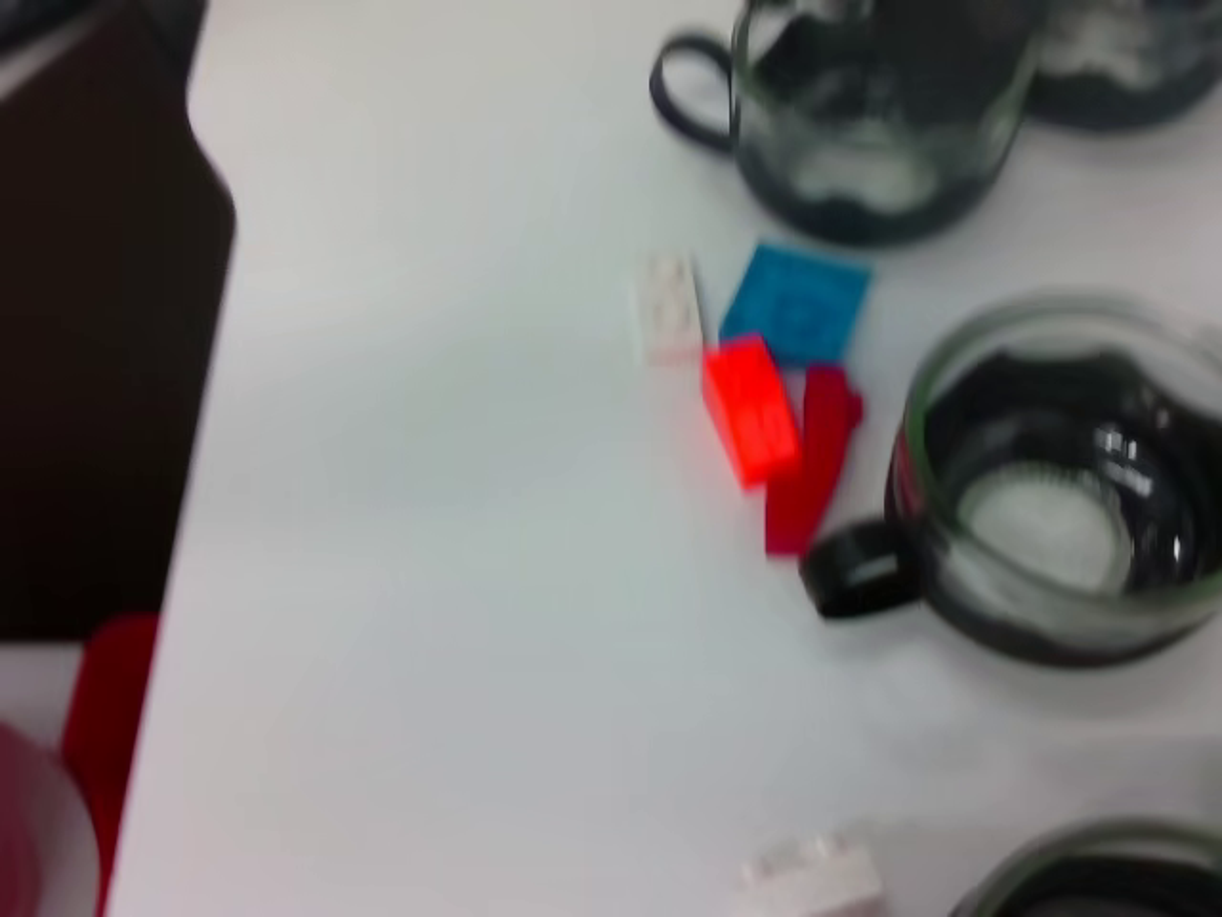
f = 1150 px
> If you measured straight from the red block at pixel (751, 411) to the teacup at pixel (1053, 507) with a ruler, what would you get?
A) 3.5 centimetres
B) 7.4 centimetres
B) 7.4 centimetres
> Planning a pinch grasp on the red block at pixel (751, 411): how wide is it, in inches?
0.7 inches
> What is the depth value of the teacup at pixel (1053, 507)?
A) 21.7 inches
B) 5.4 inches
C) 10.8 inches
C) 10.8 inches
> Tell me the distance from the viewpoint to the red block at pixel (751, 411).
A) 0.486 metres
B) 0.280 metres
B) 0.280 metres
